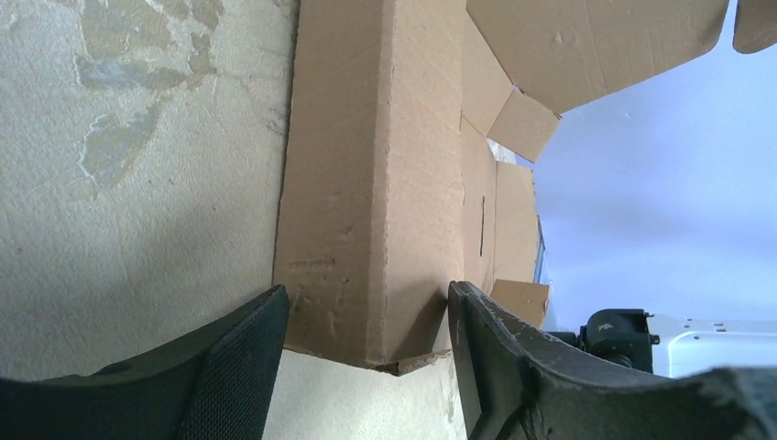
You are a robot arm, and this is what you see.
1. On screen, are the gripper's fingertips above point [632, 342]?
Yes.
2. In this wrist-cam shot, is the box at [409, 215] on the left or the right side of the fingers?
Right.
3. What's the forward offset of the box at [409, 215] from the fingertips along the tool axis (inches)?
Approx. 0.6 inches.
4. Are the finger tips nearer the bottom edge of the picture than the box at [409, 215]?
Yes.
